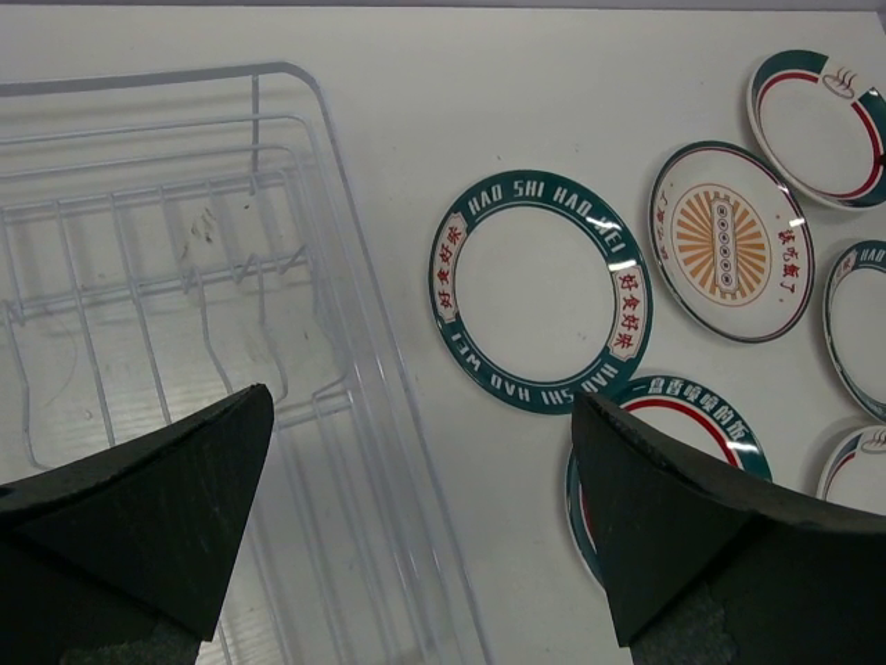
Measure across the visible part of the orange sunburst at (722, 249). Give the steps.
True span ≈ 12.3 cm
Edges: (692, 188), (748, 301)
Span in the image = √((748 - 692)² + (301 - 188)²) = 126 px
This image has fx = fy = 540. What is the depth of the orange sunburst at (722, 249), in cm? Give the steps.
Depth = focal length · true span / span in the image = 540 · 12.3 / 126 = 52.7 cm
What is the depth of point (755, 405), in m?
0.502
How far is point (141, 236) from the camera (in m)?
0.363
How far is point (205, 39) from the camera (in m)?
0.403
